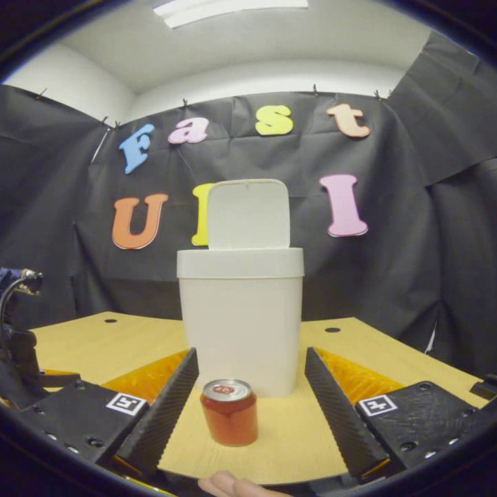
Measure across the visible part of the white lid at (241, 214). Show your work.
Real span ≈ 19.4 cm
Endpoints: (208, 215), (289, 213)
Span in pixels = sqrt((289 - 208)^2 + (215 - 213)^2) = 81 px
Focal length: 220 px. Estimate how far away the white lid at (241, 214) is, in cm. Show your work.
Distance = focal length * real span / span in pixels = 220 * 19.4 / 81 = 52.7 cm
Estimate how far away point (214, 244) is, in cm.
52.0
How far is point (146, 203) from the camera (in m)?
0.96
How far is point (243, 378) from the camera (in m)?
0.33
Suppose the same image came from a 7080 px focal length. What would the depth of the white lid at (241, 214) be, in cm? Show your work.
Distance = focal length * real span / span in pixels = 7080 * 19.4 / 81 = 1695.7 cm
